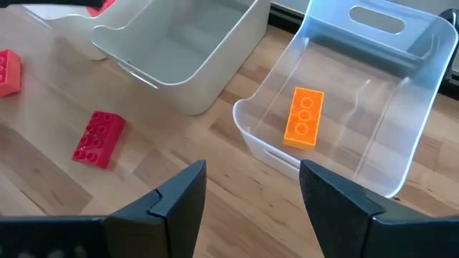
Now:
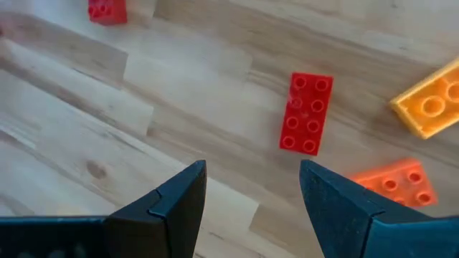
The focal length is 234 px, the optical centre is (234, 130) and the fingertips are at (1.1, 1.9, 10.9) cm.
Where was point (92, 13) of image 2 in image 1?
[77, 155]
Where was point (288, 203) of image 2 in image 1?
out of view
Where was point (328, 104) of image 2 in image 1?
out of view
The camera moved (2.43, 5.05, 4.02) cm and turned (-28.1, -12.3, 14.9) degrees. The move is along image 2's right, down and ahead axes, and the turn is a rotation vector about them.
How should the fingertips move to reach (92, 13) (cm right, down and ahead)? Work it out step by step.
In image 1: (77, 155)
Lens distortion: small
With the camera's turn undone = (77, 155) rotated by (28.1, 12.3, -14.9) degrees = (134, 72)
Parallax in y = 72 - 13 = 59 px
Pixels from centre = 72 - 130 = -58 px
Depth = (focal length · move down - pixels from centre · move ahead) / parallax = (234 · 5.05 - (-58) · 4.02) / 59 = (1181.7 - (-233.16)) / 59 = 1414.86 / 59 = 24.0 cm
Right of the camera ≈ -14.9 cm
Down from the camera ≈ -12.2 cm
Offset = (right, down, depth) - fingertips = (-14.9, -12.2, 24.0) - (1.1, 1.9, 10.9) = (-16.0, -14.1, 13.1) cm
Between the fingers? no
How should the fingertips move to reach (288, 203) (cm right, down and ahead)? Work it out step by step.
In image 1: out of view, so can't triangulate
Depth ≈ 22.2 cm
Right of the camera ≈ 5.2 cm
Down from the camera ≈ 7.1 cm
Offset = (right, down, depth) - fingertips = (5.2, 7.1, 22.2) - (1.1, 1.9, 10.9) = (4.1, 5.2, 11.3) cm
Between the fingers? no
